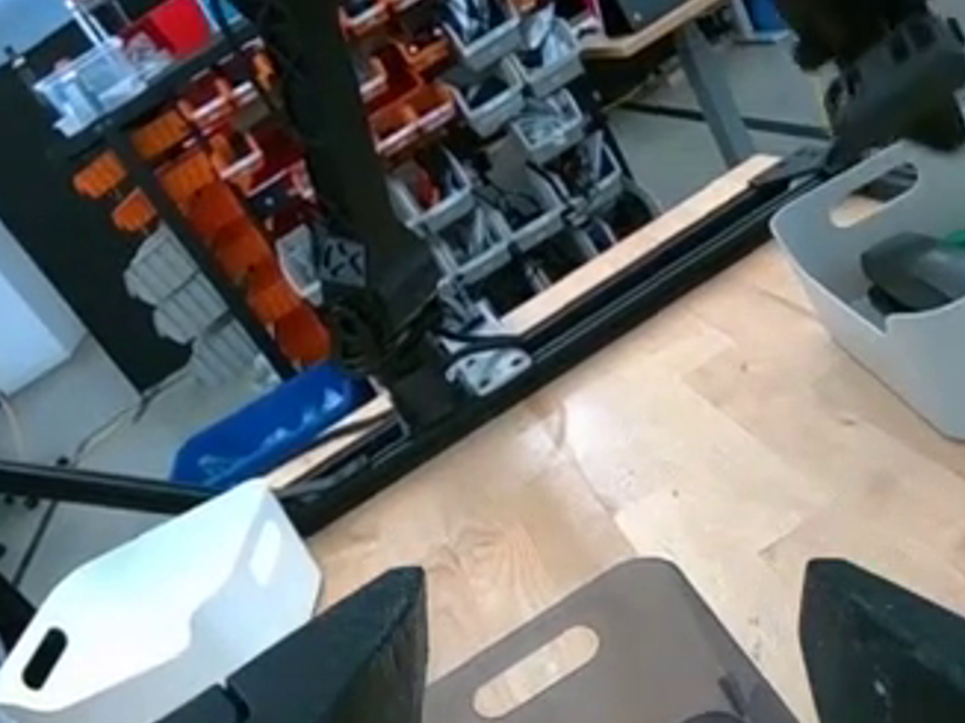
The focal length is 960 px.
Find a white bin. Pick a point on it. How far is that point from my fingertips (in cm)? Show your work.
Where the fingertips would meet: pixel (612, 600), depth ≈ 10.9 cm
White bin: pixel (243, 591), depth ≈ 57.9 cm
Forward = object depth − fingertip depth = 57.9 − 10.9 = 47.0 cm
Right of the fingertips ≈ -17.9 cm
Down from the fingertips ≈ 7.5 cm
Total distance = √(forward² + right² + down²) = √(47.0² + (-17.9)² + 7.5²) = 50.8 cm
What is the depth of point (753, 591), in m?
0.46
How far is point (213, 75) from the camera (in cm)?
253.1
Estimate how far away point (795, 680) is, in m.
0.40
